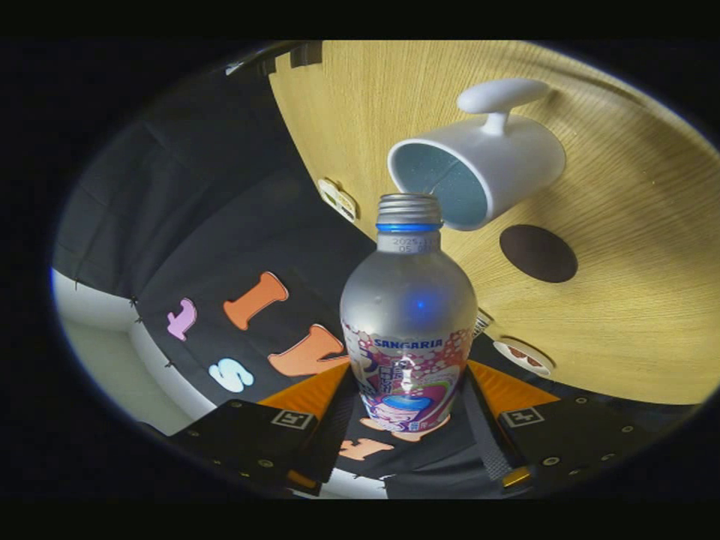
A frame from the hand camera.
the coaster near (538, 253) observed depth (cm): 18.3
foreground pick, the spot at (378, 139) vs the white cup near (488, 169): white cup near (488, 169)
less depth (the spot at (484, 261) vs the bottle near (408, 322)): bottle near (408, 322)
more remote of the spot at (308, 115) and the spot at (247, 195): spot at (247, 195)
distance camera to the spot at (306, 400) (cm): 9.5
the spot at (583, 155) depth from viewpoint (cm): 8.1
